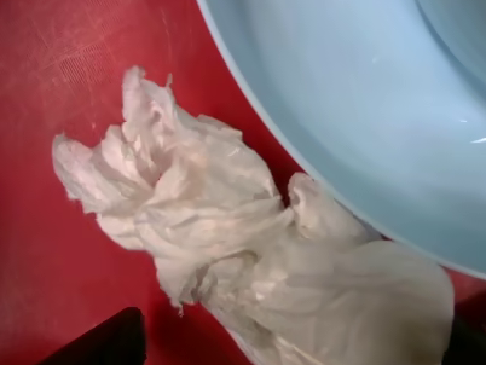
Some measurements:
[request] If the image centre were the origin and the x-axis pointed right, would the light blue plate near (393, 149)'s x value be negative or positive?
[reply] positive
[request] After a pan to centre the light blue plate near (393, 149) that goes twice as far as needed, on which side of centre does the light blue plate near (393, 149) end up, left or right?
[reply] left
